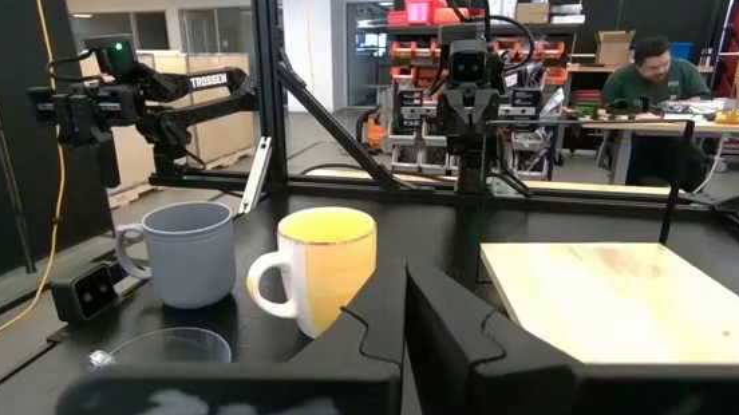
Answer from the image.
sensor-to-orange cup at pixel (325,267) distance = 34.8 cm
the mug at pixel (190,253) or point (343,7) farther away = point (343,7)
spatial distance point (565,14) to the orange cup at pixel (325,267) = 215.0 cm
viewer distance to point (504,155) = 72.5 cm
point (338,325) z-depth = 6.9 cm
spatial distance point (146,155) to the mug at pixel (190,253) = 325.7 cm
